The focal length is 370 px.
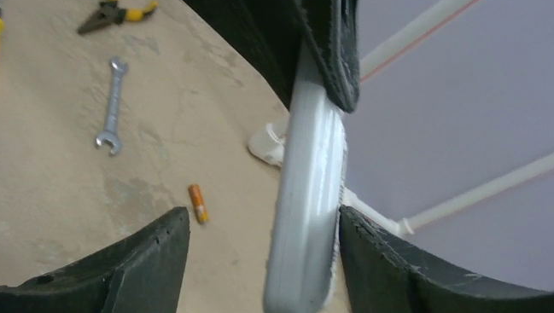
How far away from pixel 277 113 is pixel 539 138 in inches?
17.04

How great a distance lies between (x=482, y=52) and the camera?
1.953 ft

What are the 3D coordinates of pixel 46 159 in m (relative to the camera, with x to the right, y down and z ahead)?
(-0.189, 0.002, 0.297)

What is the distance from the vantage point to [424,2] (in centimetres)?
60.4

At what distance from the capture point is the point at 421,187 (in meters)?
0.708

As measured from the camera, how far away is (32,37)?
347 millimetres

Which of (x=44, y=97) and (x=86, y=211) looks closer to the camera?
(x=86, y=211)

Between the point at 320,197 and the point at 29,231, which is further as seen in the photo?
the point at 29,231

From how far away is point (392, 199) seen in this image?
737 mm

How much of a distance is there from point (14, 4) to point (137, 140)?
6.89 inches

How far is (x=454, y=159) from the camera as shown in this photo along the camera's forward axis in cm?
66.9

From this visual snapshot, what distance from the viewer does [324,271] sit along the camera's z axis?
133 millimetres

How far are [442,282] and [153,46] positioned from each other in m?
0.488

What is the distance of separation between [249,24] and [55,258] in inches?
9.18

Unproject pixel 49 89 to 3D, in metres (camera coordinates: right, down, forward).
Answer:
(-0.210, -0.062, 0.332)

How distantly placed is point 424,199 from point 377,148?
131mm

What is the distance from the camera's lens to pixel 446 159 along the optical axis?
26.54 inches

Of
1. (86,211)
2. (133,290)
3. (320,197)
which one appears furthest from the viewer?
(86,211)

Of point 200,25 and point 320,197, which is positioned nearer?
point 320,197

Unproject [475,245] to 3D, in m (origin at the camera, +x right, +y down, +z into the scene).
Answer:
(0.376, 0.168, 0.712)

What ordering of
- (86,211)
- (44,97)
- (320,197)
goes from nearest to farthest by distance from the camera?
(320,197) → (86,211) → (44,97)

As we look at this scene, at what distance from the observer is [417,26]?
0.397 meters

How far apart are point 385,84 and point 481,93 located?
15.4cm
